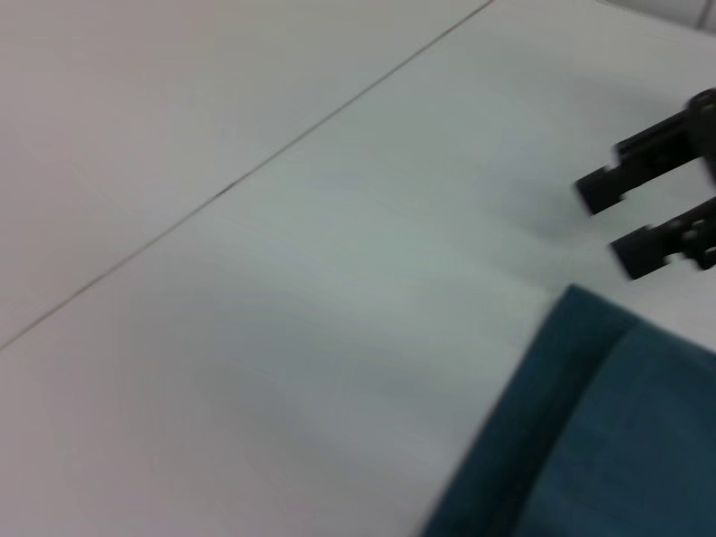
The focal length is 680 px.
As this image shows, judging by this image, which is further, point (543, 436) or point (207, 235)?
point (207, 235)

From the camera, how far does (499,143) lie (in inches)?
19.20

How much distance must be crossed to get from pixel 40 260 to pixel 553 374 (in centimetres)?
27.0

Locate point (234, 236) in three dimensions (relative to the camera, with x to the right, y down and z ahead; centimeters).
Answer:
(-6.7, -2.1, 39.2)

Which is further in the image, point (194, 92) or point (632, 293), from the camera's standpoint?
point (194, 92)

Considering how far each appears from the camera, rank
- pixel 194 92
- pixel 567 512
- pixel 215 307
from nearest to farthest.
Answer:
pixel 567 512
pixel 215 307
pixel 194 92

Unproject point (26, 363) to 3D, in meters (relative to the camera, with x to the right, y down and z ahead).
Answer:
(-0.149, 0.042, 0.317)

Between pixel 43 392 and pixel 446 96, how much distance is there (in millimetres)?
363

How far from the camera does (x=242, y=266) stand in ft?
1.23

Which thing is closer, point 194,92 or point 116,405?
point 116,405

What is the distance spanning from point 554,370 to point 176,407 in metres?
0.18

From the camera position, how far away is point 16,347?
12.73 inches

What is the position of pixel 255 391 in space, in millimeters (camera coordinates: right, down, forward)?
(-44, 55, 316)

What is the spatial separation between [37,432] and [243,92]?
302 mm

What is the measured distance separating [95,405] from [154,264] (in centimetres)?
9.2

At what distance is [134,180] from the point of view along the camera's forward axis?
0.42 m

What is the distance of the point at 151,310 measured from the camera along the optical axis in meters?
0.35

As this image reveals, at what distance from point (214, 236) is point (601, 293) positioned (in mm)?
221

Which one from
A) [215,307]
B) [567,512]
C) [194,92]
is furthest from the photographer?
[194,92]

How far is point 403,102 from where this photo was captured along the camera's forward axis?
1.705 feet

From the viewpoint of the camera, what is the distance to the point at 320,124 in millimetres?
486

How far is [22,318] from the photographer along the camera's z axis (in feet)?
1.10

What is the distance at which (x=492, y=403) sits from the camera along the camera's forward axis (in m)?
0.32
